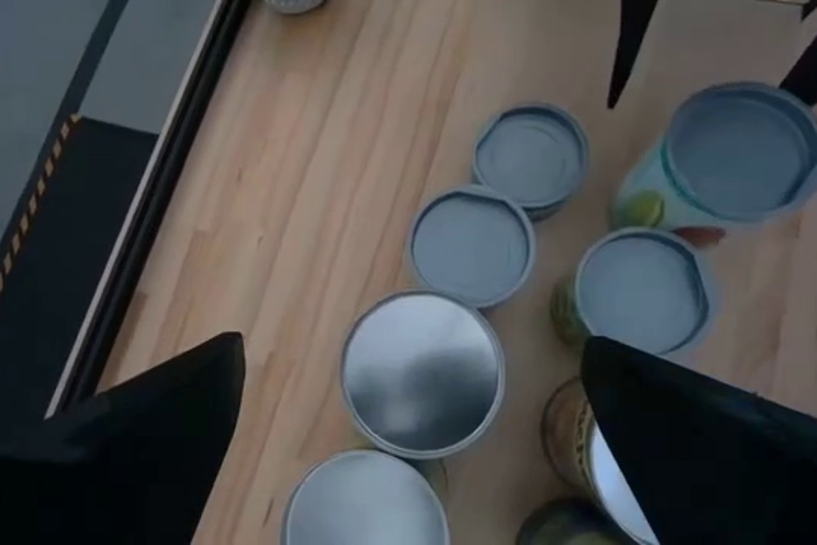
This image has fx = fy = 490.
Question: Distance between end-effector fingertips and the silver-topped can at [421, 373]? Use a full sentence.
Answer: The Euclidean distance from the gripper fingertips to the silver-topped can at [421, 373] is 0.094 meters.

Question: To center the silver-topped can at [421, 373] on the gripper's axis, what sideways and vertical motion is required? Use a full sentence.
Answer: The alignment correction needed for the silver-topped can at [421, 373] in gripper coordinates is 0.007 meters right and 0.050 meters down.

